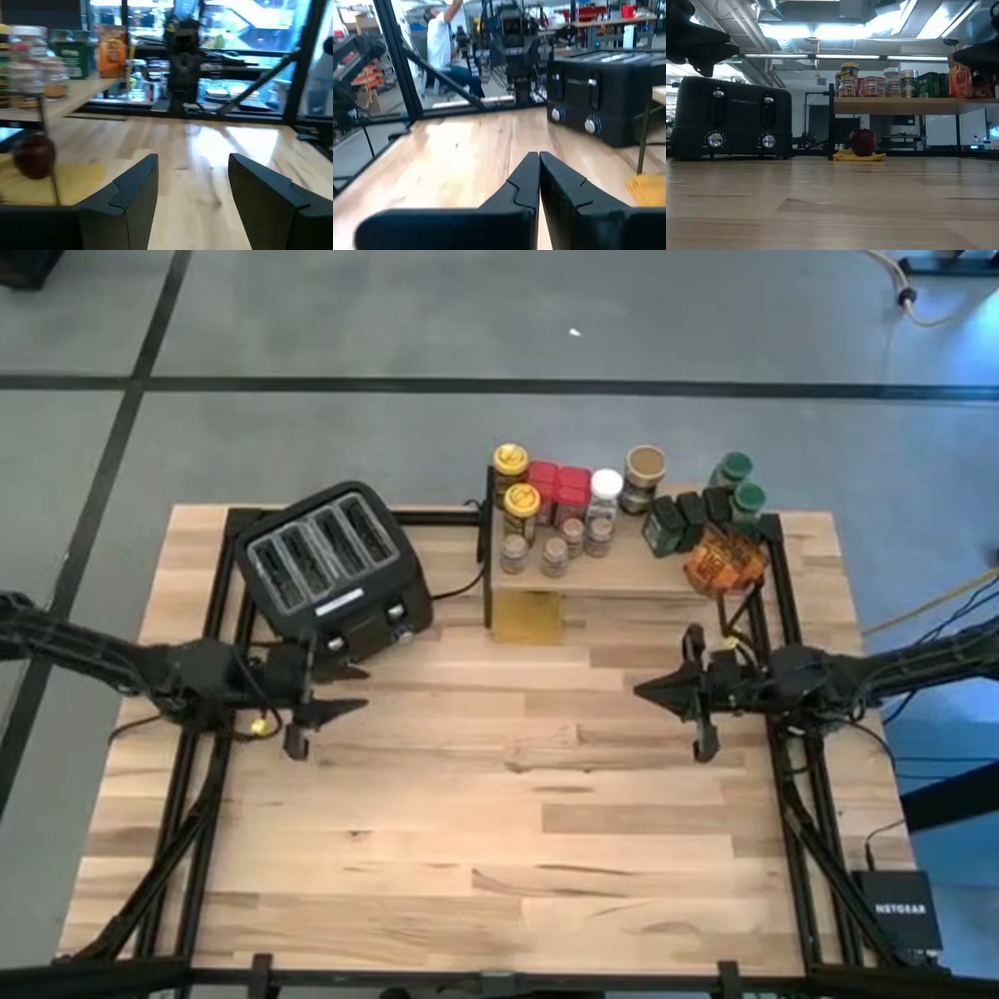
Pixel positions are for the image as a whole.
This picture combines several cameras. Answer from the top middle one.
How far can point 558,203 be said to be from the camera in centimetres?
6.9

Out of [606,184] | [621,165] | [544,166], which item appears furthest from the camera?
[621,165]

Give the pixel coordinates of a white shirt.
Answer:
(443, 42)

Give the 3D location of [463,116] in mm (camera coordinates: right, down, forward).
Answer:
(-107, -26, 692)

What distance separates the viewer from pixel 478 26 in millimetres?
505

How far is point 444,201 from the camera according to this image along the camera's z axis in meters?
0.350

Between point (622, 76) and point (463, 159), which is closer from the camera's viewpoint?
point (622, 76)

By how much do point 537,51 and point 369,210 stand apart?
434mm

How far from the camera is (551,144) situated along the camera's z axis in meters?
0.465

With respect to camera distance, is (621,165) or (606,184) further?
(621,165)

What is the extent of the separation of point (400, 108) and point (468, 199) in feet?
1.843

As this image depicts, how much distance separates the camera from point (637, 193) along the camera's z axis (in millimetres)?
300

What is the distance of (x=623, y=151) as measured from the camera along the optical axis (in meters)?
0.405

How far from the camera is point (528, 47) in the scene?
48.7 centimetres

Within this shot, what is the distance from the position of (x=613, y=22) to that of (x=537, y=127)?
135.83 inches

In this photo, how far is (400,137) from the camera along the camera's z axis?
0.600m

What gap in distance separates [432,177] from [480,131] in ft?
0.628

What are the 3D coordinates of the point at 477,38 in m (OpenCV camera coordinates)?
(-0.048, -0.194, 0.507)
